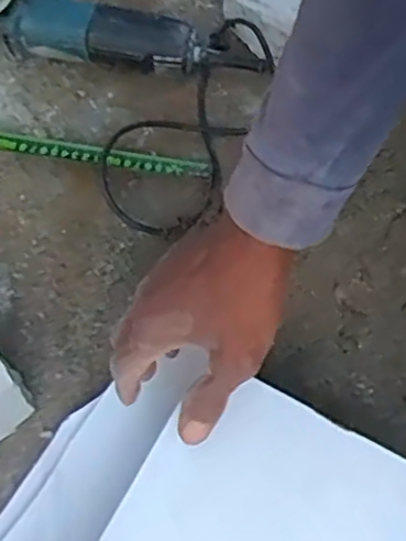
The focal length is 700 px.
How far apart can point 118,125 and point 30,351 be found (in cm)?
24.1

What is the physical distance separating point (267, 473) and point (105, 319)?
211 millimetres

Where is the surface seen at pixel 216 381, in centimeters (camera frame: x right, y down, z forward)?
(1.0, 6.7, 44.8)

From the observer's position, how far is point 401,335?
0.613m

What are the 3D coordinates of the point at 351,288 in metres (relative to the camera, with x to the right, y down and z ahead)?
(0.136, 0.016, 0.628)

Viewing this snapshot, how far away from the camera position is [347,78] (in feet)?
1.155

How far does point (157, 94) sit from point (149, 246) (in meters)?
0.183

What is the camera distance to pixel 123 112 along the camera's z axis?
0.724 metres

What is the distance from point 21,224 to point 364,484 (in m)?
0.385

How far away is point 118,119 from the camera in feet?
2.366

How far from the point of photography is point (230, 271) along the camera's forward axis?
42.8 centimetres

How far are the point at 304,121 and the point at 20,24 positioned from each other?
0.435m

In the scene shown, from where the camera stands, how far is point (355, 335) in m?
0.613

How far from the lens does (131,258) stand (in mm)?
655

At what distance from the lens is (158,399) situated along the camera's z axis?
0.590 m

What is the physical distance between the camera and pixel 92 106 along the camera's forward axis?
2.389ft

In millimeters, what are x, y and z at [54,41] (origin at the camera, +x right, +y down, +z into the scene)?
(-148, -232, 704)
